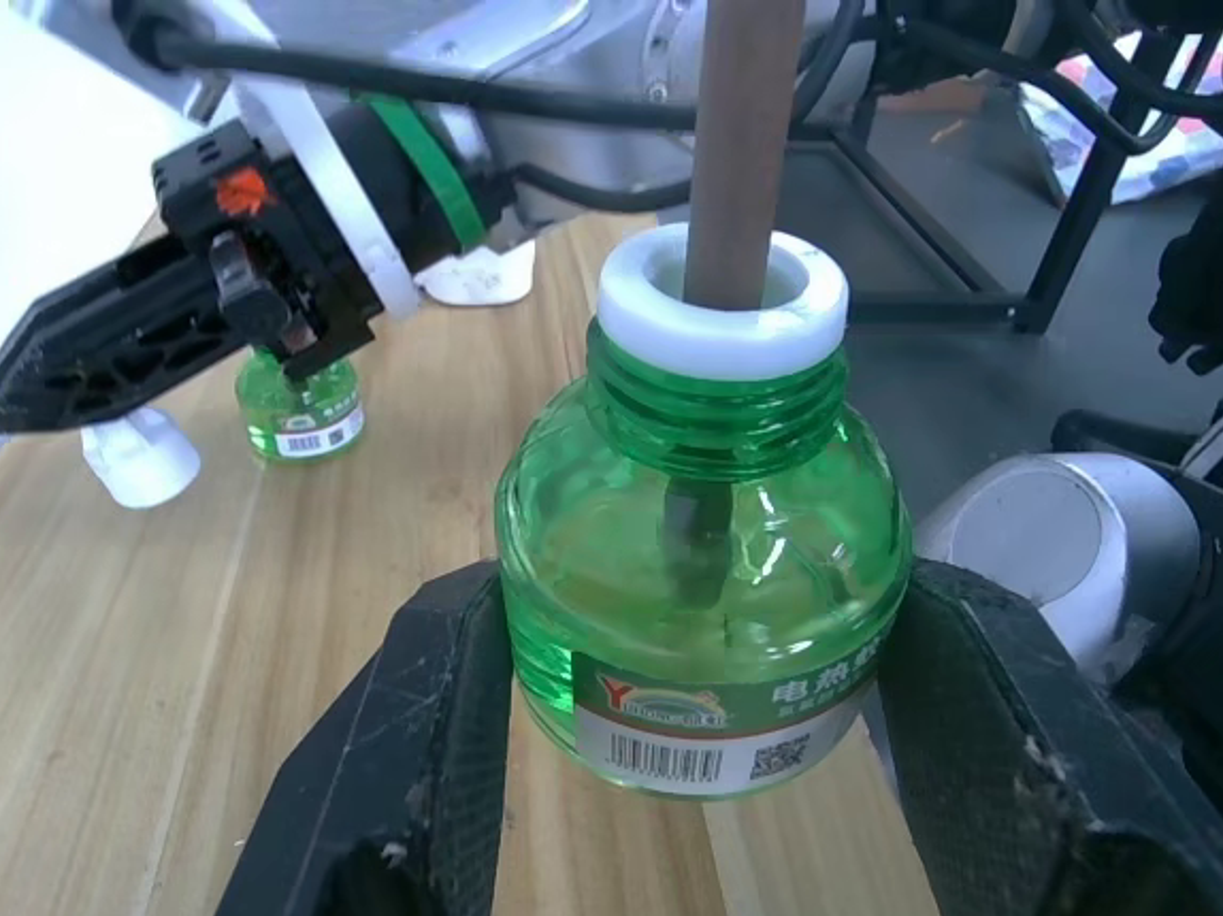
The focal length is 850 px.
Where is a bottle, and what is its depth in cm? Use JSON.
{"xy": [702, 578], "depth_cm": 7.6}
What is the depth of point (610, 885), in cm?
19.5
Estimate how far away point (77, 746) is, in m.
0.218
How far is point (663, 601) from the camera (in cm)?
7.7
